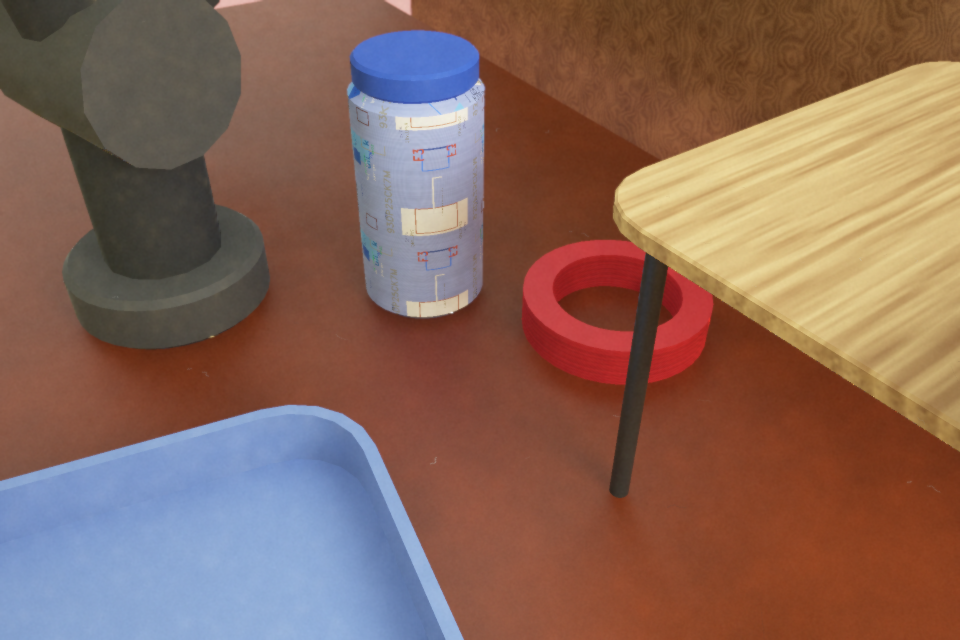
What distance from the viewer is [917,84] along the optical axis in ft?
1.262

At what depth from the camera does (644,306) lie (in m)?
0.330

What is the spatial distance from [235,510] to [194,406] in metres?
0.082

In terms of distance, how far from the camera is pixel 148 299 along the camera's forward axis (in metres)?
0.463

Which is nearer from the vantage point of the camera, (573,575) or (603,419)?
(573,575)

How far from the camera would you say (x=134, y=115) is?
15.82 inches

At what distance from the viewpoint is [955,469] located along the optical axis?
0.415 meters

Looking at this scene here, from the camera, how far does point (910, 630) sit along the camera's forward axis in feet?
1.133

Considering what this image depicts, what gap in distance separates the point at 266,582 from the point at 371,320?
187mm

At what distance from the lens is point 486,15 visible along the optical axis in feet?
3.155

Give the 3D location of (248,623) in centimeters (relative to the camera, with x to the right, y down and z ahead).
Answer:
(-9.5, 12.5, 34.3)

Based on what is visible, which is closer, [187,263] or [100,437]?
[100,437]

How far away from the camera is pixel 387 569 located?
14.31 inches

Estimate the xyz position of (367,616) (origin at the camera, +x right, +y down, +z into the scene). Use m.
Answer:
(-0.047, 0.123, 0.346)

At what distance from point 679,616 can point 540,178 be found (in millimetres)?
379

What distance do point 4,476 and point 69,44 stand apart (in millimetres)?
208
